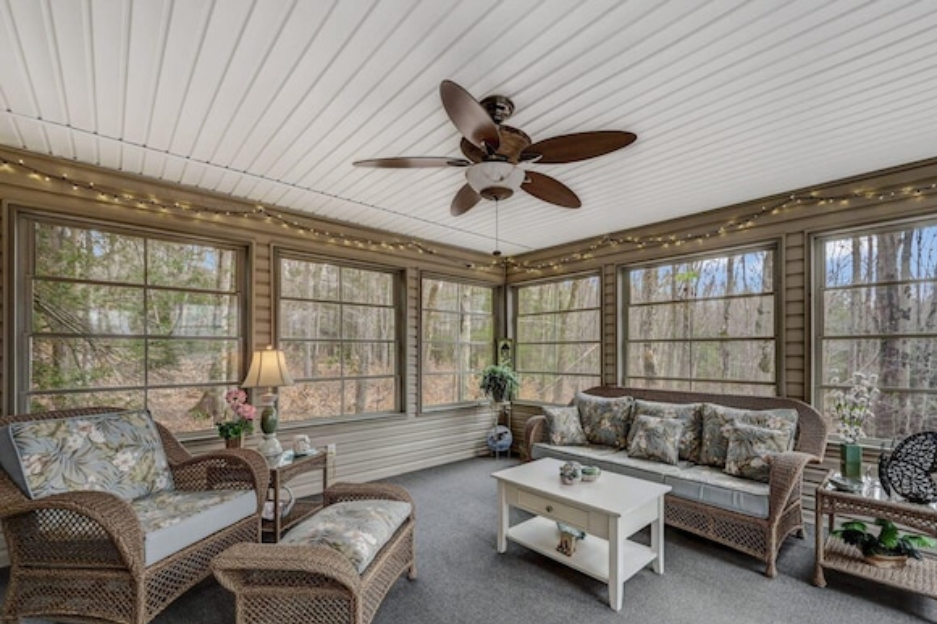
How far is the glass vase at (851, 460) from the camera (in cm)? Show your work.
Edges: (851, 442), (851, 478)
Actual span: about 23.2 cm
Span in the image = 478 - 442 = 36 px
Focal length: about 430 px
Depth = focal length * actual span / span in the image = 430 * 23.2 / 36 = 277.1 cm
